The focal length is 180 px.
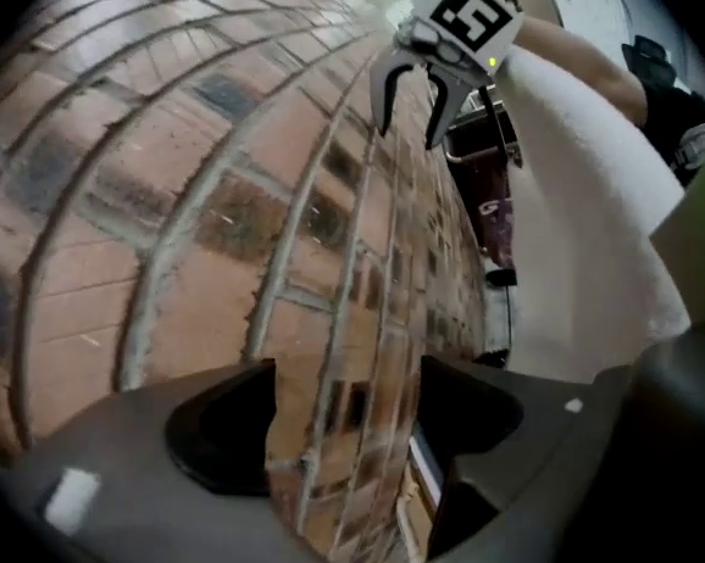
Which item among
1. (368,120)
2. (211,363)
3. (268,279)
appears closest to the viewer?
(211,363)

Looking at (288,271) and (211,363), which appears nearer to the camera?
(211,363)

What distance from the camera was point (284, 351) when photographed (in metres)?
0.109

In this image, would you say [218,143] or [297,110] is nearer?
[218,143]

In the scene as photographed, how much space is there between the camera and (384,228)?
0.683 ft

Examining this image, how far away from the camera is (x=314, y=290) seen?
0.427 feet

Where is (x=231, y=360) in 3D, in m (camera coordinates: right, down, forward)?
(-0.065, 0.043, 0.085)

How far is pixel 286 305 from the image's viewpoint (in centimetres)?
11.3

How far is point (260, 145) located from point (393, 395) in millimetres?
269

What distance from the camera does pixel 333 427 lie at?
0.128 m

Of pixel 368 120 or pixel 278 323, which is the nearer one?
pixel 278 323

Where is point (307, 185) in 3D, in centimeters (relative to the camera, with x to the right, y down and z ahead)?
(-3.5, -7.6, 13.3)

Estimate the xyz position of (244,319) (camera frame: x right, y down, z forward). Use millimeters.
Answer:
(-60, 22, 93)

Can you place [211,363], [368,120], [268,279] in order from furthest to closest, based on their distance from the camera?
[368,120] → [268,279] → [211,363]

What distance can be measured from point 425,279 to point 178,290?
28.7 cm

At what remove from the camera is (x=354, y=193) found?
0.175m

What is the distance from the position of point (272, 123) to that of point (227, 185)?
0.237 feet

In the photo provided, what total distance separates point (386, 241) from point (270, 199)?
0.135 meters

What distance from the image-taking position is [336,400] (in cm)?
13.3

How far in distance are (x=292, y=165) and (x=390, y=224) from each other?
0.446ft

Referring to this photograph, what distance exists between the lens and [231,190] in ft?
0.297

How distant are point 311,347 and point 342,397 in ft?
0.182

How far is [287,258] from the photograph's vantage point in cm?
11.7
